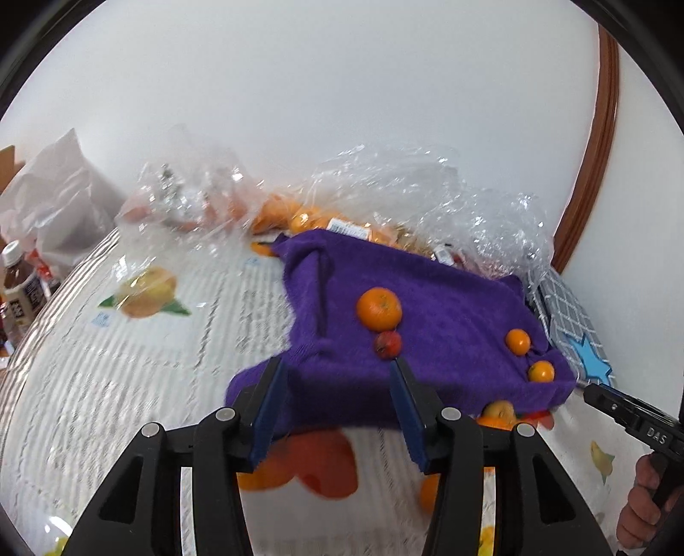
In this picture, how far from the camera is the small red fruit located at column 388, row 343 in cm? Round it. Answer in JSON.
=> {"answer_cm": 20}
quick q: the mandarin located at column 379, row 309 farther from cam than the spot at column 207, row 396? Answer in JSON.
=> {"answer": true}
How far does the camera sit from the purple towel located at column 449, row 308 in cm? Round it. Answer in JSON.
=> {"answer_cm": 32}
